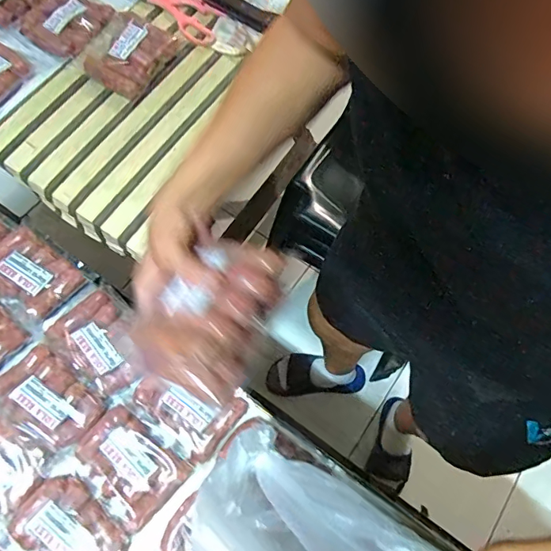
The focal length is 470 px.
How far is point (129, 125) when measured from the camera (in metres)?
0.71

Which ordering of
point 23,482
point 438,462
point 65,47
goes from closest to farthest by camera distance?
point 23,482, point 65,47, point 438,462

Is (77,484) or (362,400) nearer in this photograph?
(77,484)

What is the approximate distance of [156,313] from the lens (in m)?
0.41

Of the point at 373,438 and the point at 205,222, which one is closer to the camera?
the point at 205,222

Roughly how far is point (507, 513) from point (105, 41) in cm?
132.6

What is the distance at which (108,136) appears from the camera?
0.71 m

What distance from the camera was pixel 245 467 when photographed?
500 millimetres

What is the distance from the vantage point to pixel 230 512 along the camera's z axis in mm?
476

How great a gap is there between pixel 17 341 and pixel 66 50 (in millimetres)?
442

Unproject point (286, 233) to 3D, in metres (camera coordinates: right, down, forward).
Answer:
(0.022, -0.084, 0.942)

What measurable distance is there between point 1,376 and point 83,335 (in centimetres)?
10.8

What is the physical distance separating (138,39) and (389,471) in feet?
3.44

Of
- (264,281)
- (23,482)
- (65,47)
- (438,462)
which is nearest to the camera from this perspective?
(264,281)

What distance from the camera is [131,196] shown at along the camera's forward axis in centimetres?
66.8

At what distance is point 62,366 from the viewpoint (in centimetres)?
62.1

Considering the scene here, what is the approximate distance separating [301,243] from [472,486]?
79.0cm

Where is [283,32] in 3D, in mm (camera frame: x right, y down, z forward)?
(8, -226, 442)

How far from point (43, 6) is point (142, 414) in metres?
0.64

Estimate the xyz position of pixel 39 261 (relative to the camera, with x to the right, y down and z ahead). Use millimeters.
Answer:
(-329, -19, 674)

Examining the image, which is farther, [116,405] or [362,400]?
[362,400]

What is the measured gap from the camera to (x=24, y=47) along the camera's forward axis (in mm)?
734

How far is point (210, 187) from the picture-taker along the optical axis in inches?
18.24
